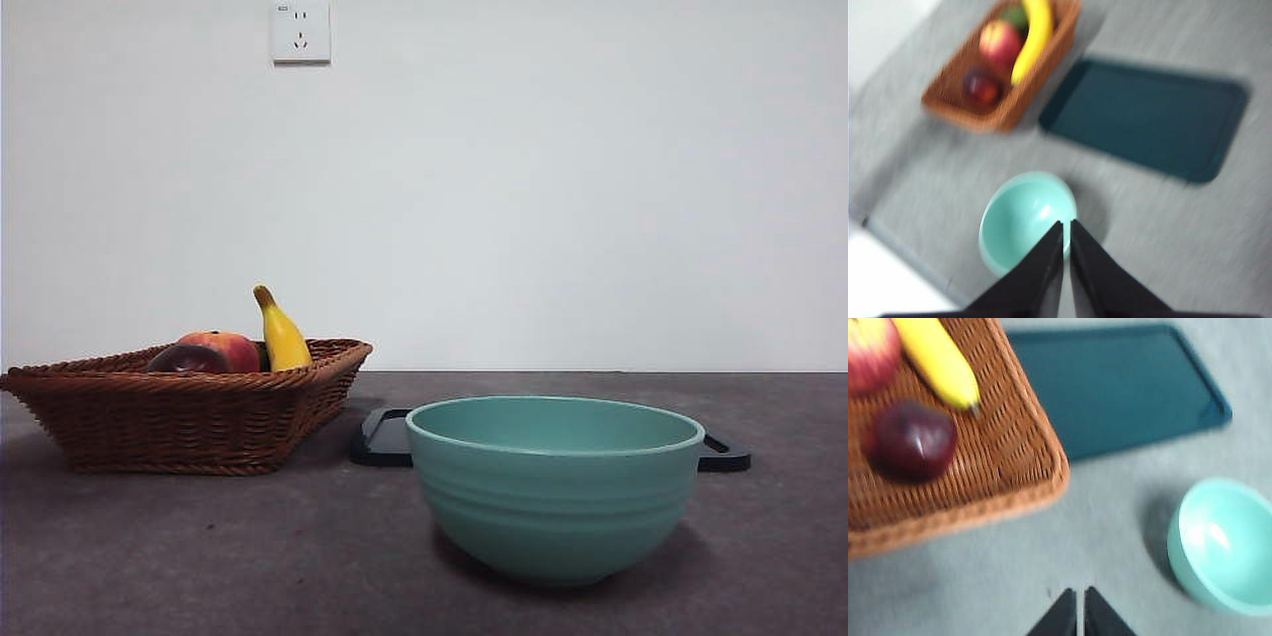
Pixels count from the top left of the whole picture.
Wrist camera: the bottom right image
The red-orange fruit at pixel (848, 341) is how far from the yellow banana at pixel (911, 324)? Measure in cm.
The red-orange fruit at pixel (848, 341) lies at a distance from the yellow banana at pixel (911, 324) of about 6.9 centimetres.
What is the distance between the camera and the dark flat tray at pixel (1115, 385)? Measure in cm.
The distance from the camera to the dark flat tray at pixel (1115, 385) comes out to 50.3 centimetres.
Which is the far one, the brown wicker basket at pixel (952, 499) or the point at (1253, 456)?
Between the brown wicker basket at pixel (952, 499) and the point at (1253, 456), the object deeper in the scene is the point at (1253, 456).
